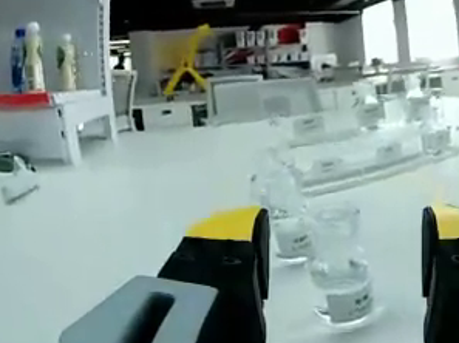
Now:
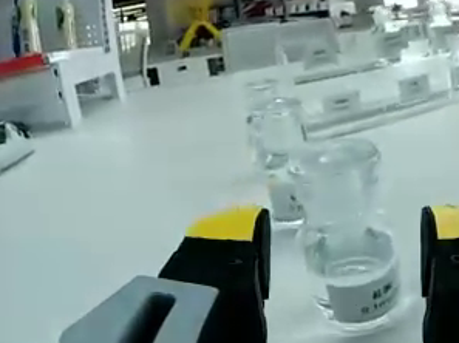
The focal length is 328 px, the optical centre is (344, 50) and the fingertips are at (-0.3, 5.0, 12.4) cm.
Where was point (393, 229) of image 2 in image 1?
[367, 261]
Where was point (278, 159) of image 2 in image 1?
[282, 213]
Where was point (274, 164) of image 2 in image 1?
[278, 216]
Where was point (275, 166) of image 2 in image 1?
[279, 217]
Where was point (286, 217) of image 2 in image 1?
[289, 254]
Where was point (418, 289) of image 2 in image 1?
[401, 296]
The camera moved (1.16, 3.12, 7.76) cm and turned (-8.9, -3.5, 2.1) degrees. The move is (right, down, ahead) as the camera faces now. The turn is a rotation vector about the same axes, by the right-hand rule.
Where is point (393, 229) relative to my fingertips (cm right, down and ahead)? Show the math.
Same point in image 1: (367, 261)
Lens distortion: too large to triangulate
Estimated depth: about 19.9 cm
Right of the camera: about 3.4 cm
Down from the camera: about 12.3 cm
From the fingertips = (right, down, depth) - fingertips = (3.4, 12.3, 19.9) - (-0.3, 5.0, 12.4) = (3.7, 7.3, 7.5) cm
Between the fingers? no
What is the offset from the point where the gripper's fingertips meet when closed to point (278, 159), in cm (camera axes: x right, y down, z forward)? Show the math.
Same point in image 1: (282, 213)
Lens distortion: too large to triangulate
Estimated depth: about 21.7 cm
Right of the camera: about -4.6 cm
Down from the camera: about 7.7 cm
From the fingertips = (right, down, depth) - fingertips = (-4.6, 7.7, 21.7) - (-0.3, 5.0, 12.4) = (-4.3, 2.7, 9.3) cm
Between the fingers? no
